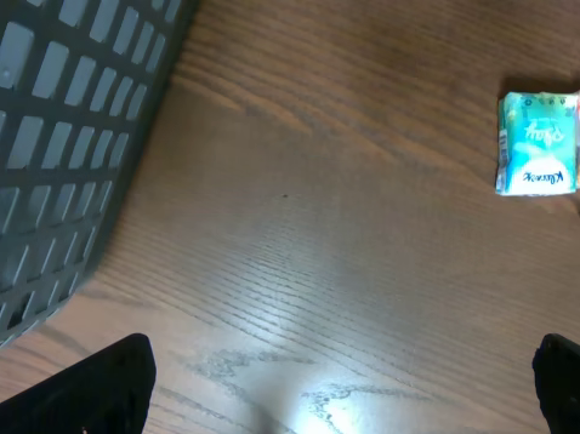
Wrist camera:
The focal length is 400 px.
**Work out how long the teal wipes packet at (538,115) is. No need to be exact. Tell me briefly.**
7 cm or so.

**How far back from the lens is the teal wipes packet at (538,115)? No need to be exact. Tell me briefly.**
Roughly 28 cm from the viewpoint.

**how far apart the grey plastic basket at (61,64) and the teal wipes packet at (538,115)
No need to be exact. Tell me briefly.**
Roughly 29 cm in a straight line.

